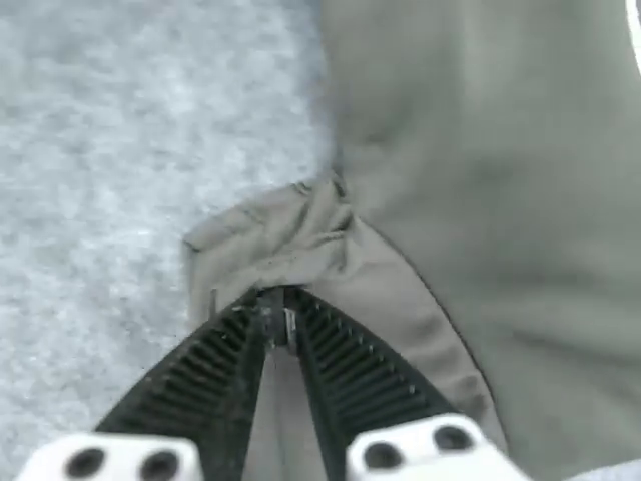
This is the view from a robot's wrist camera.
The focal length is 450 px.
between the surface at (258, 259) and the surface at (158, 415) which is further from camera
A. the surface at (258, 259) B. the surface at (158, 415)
A
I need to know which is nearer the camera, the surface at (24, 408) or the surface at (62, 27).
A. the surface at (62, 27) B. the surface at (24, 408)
A
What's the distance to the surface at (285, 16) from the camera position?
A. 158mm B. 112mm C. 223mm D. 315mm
B
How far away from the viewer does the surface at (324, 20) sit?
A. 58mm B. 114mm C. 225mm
B
